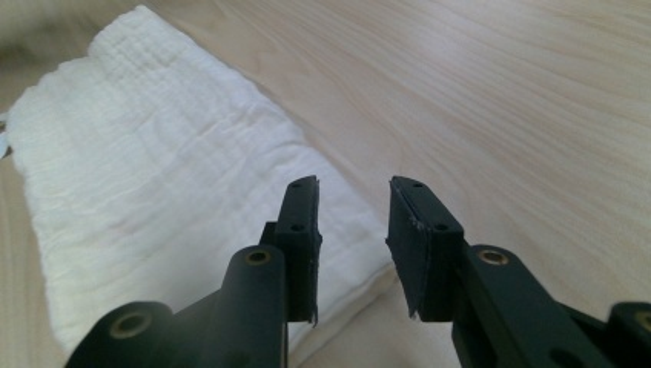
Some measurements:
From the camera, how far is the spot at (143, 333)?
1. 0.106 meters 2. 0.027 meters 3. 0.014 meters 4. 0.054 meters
4.
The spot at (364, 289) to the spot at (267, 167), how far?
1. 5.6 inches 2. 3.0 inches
2.
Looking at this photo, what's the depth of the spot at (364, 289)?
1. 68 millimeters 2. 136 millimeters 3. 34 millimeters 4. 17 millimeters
2.
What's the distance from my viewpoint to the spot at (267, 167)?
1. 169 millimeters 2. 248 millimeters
1.
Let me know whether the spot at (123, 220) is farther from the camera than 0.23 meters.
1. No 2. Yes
1.
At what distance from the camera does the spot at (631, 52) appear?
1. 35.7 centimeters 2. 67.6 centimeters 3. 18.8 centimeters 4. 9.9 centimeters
3.
